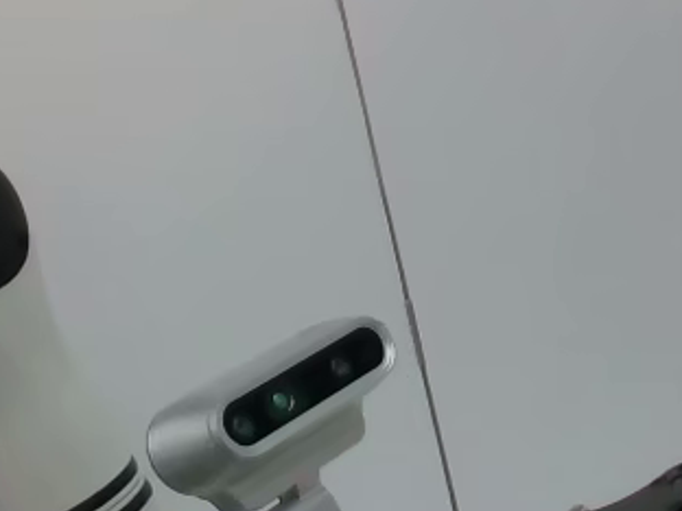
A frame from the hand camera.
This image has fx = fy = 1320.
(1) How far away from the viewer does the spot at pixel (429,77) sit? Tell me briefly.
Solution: About 903 millimeters from the camera.
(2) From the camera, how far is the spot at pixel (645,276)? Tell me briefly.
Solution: About 924 millimeters.
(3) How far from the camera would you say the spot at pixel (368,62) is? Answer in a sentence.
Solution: The camera is 898 millimeters from the spot at pixel (368,62).
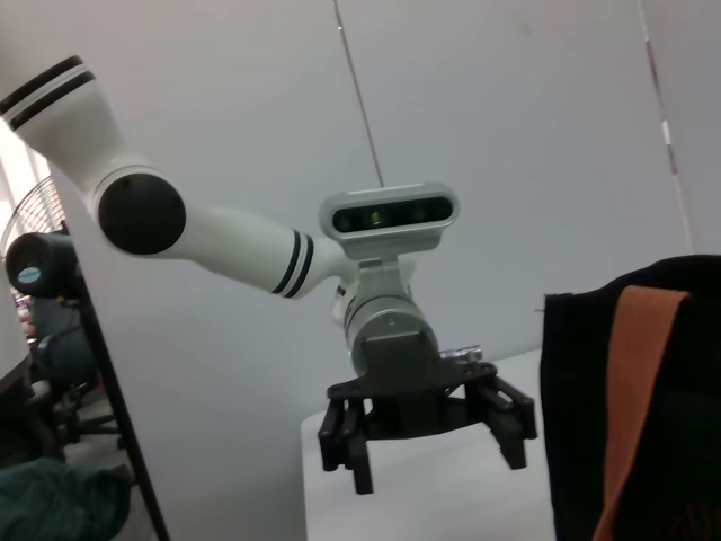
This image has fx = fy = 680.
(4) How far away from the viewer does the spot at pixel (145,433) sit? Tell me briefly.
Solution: About 891 millimeters from the camera.
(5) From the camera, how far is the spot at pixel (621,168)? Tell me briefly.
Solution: About 945 millimeters.
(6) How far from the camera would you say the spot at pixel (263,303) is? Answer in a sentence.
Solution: The camera is 894 millimeters from the spot at pixel (263,303).
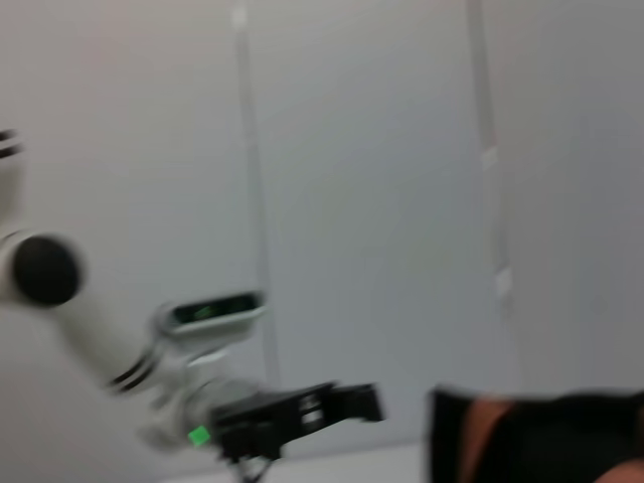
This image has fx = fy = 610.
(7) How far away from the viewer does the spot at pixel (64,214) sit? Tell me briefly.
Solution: About 839 millimeters from the camera.
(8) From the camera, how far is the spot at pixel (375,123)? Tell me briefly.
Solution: About 974 millimeters.
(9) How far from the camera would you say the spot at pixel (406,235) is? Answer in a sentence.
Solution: The camera is 978 millimeters from the spot at pixel (406,235).
